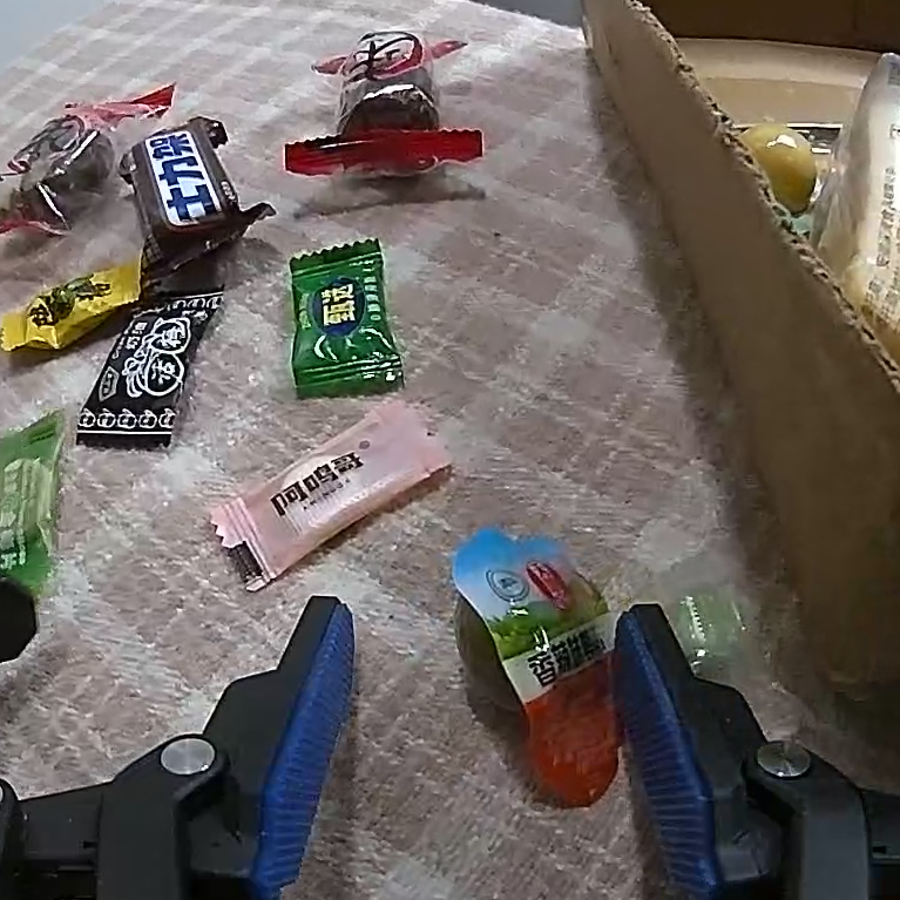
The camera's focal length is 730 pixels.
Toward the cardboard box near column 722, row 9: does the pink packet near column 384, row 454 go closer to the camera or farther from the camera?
farther

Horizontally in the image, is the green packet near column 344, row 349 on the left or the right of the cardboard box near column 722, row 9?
left

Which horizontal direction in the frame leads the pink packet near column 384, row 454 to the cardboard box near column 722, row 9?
right

